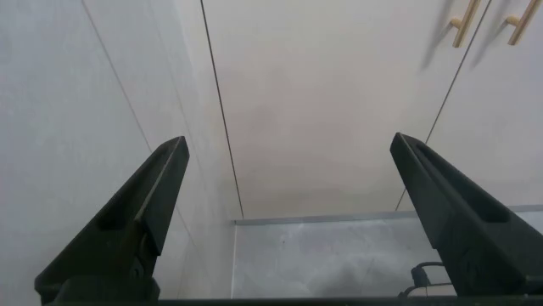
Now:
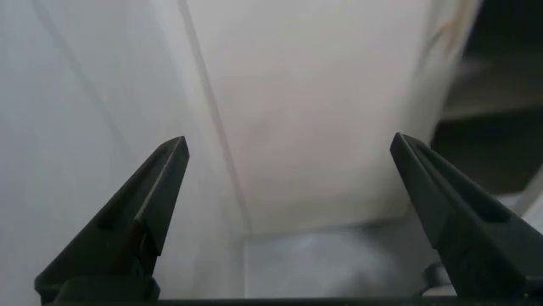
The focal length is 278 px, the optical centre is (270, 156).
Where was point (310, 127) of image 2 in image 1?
[312, 116]
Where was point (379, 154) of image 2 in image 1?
[381, 150]
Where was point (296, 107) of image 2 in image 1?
[300, 94]
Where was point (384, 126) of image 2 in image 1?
[387, 120]
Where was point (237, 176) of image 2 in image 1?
[234, 161]
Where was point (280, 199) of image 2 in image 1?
[275, 188]
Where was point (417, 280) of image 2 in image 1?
[405, 278]
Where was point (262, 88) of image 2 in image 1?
[267, 71]
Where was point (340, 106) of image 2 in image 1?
[345, 96]
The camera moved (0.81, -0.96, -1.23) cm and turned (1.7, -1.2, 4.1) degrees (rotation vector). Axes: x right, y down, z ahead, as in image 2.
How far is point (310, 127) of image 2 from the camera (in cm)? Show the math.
Match in image 1: (312, 116)
Lens distortion: small
With the camera's turn undone = (312, 116) rotated by (-1.7, 1.2, -4.1) degrees = (315, 121)
Parallax in y = 121 − 127 = -6 px, too small to triangulate
Depth ≈ 49.1 cm
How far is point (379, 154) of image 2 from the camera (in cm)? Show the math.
Match in image 1: (381, 150)
Lens distortion: small
With the camera's turn undone = (381, 150) rotated by (-1.7, 1.2, -4.1) degrees = (387, 150)
Parallax in x = 387 − 379 = 8 px, too small to triangulate
Depth ≈ 56.7 cm
